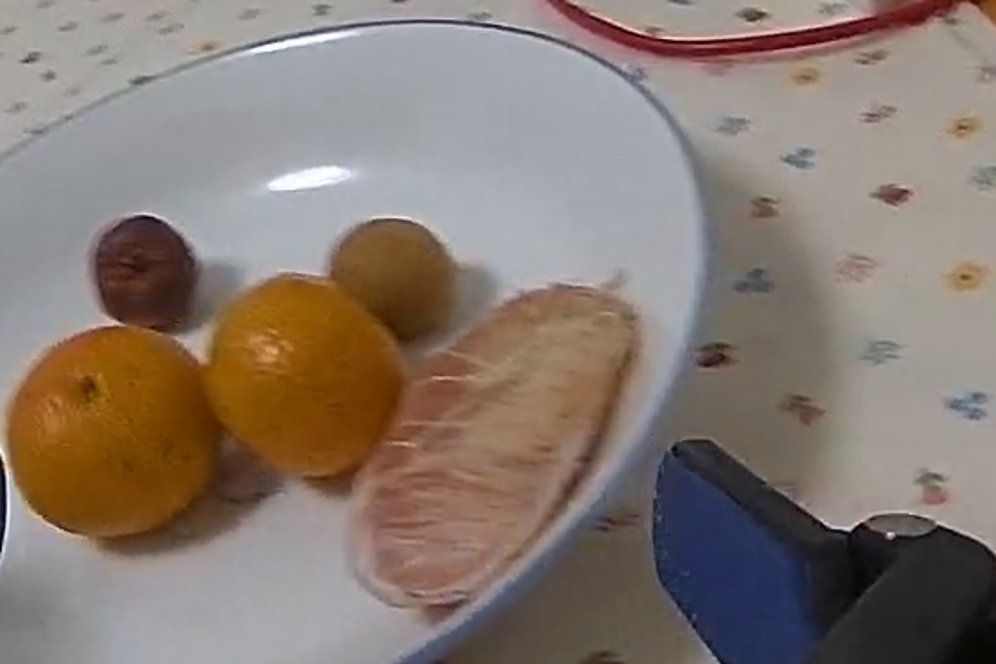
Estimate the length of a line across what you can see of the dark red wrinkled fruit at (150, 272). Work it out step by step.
True span ≈ 2.6 cm
Endpoints: (88, 260), (200, 282)
Apparent span = √((200 - 88)² + (282 - 260)²) = 114 px
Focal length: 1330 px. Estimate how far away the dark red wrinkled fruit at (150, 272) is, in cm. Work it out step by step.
Distance = focal length × true span / apparent span = 1330 × 2.6 / 114 = 30.3 cm
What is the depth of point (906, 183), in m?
0.266
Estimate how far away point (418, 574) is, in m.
0.196
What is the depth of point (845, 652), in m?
0.075
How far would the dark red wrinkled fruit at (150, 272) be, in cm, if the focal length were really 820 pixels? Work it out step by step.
Distance = focal length × true span / apparent span = 820 × 2.6 / 114 = 18.7 cm
